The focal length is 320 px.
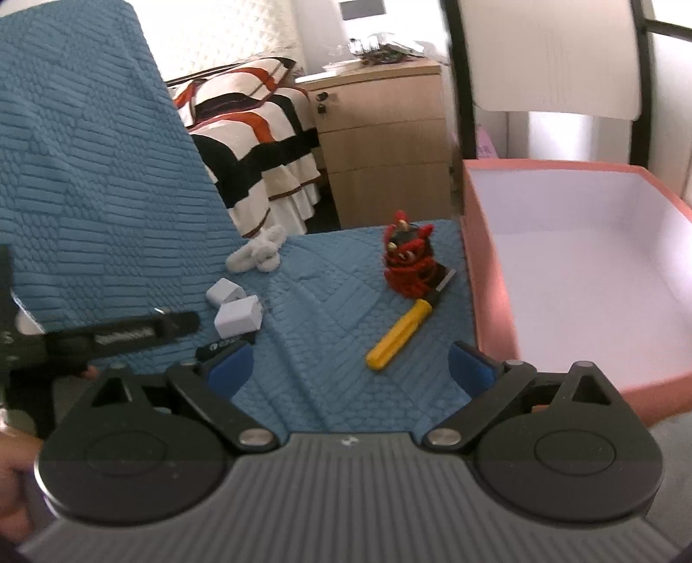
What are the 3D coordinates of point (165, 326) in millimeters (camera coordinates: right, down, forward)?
(-127, 39, 188)

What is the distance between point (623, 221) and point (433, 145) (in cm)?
66.6

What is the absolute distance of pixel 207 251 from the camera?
452 millimetres

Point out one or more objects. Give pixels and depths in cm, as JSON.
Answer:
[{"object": "empty box", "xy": [558, 173], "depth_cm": 35.6}]

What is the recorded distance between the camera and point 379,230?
1.621 ft

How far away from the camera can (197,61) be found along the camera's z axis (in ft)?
3.35

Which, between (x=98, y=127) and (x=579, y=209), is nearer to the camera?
(x=98, y=127)

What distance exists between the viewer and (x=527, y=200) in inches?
15.40

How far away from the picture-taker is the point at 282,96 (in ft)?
2.95

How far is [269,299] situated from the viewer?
1.390ft

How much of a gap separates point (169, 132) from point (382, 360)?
1.394 ft

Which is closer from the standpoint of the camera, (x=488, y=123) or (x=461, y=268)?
(x=461, y=268)

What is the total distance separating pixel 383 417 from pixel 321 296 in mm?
187

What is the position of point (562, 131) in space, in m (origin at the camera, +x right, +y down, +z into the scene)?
(0.597, -0.393, 0.704)

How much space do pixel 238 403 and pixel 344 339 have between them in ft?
0.45

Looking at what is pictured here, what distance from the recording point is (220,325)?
367mm

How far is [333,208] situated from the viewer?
4.016 ft

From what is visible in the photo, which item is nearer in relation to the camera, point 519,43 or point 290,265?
point 519,43
